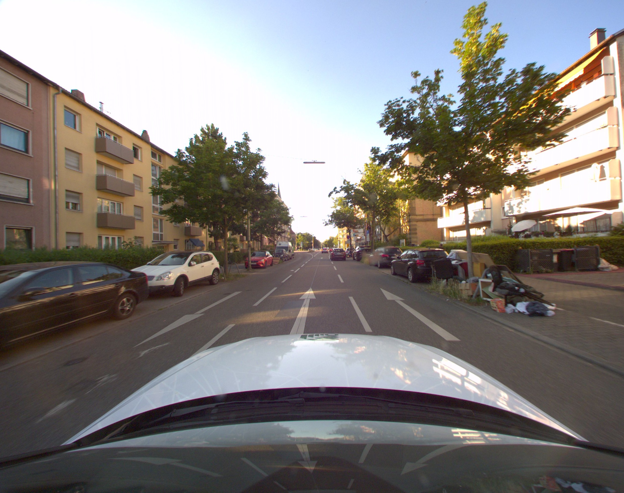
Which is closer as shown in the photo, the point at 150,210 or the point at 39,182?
the point at 39,182

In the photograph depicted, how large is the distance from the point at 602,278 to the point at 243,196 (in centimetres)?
1466

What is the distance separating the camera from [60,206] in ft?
49.0

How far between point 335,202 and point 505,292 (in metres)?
32.6

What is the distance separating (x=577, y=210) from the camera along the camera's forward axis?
43.4 feet

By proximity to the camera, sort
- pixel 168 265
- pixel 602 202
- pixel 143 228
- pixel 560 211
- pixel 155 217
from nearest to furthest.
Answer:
pixel 168 265 → pixel 602 202 → pixel 560 211 → pixel 143 228 → pixel 155 217

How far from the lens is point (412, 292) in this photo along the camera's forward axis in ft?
25.8

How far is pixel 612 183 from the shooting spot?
12258 millimetres

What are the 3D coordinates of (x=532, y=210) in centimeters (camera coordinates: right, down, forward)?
(1506, -238, 1631)

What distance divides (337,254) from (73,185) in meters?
22.2

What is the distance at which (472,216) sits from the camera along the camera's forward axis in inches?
912

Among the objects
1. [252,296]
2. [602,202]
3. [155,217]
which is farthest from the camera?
[155,217]

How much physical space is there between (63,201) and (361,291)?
19735 millimetres

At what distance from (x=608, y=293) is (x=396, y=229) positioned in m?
28.7

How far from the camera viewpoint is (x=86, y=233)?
54.0 feet

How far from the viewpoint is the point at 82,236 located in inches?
643

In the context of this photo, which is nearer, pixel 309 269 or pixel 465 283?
pixel 465 283

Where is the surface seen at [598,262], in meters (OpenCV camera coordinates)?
(12.94, 0.80, 10.72)

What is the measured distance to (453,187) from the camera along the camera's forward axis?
706 cm

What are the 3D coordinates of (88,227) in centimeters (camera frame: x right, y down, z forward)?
(-1625, -122, 1666)

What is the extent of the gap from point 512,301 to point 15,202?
22877mm

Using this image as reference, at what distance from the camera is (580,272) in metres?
10.5

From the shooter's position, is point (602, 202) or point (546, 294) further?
point (602, 202)
